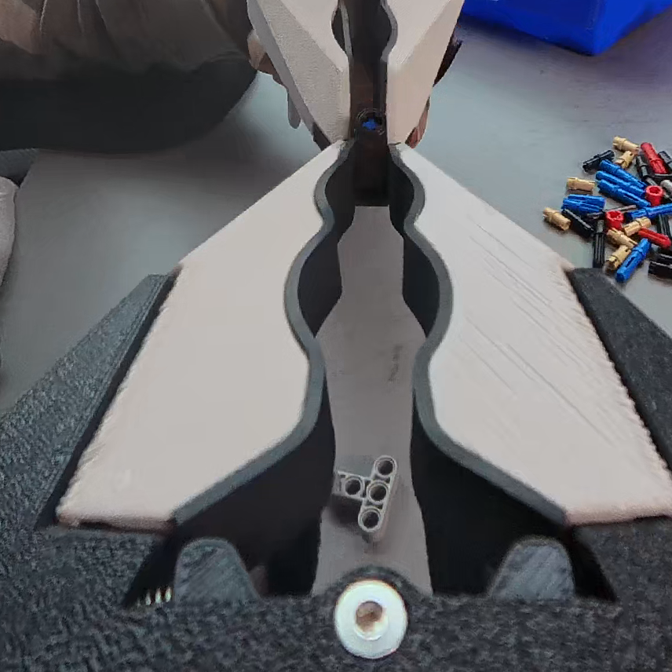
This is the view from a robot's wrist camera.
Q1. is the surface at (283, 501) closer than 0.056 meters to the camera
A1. no

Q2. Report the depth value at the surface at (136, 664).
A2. approximately 0.06 meters

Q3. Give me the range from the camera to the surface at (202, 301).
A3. approximately 0.09 meters

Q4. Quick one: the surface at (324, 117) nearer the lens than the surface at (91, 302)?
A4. yes

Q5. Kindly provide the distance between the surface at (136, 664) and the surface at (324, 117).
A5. approximately 0.13 meters

